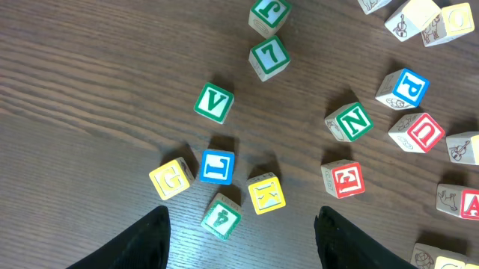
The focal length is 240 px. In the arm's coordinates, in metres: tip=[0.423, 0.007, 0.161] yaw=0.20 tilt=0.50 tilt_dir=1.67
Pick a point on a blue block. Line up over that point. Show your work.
Blue block: pixel (218, 160)
Spot straight below the gripper: (232, 176)
Error right in the picture: about -0.012 m
Error up in the picture: about 0.015 m
Picture right, in the arm's axes = (cos(yaw), sin(yaw)) = (cos(0.20), sin(0.20)) = (0.980, 0.199)
Picture up, in the arm's axes = (-sin(yaw), cos(yaw)) = (-0.199, 0.980)
Move = error right * picture right + error up * picture up = -0.012 * (0.980, 0.199) + 0.015 * (-0.199, 0.980) = (-0.015, 0.012) m
Goal = tip + move = (0.423, 0.007) + (-0.015, 0.012) = (0.408, 0.019) m
Distance to move = sqrt((-0.015)^2 + 0.012^2) = 0.019 m
Already lined up (within 0.02 m)? 0.019 < 0.02, so yes
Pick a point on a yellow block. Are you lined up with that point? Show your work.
Yellow block: pixel (265, 190)
Spot straight below the gripper: (232, 176)
Error right in the picture: about 0.032 m
Error up in the picture: about -0.014 m
Picture right, in the arm's axes = (cos(yaw), sin(yaw)) = (cos(0.20), sin(0.20)) = (0.980, 0.199)
Picture up, in the arm's axes = (-sin(yaw), cos(yaw)) = (-0.199, 0.980)
Move = error right * picture right + error up * picture up = 0.032 * (0.980, 0.199) + (-0.014) * (-0.199, 0.980) = (0.034, -0.007) m
Goal = tip + move = (0.423, 0.007) + (0.034, -0.007) = (0.457, 0.000) m
Distance to move = sqrt(0.034^2 + (-0.007)^2) = 0.035 m
Lined up (within 0.02 m)? 0.035 >= 0.02, so no
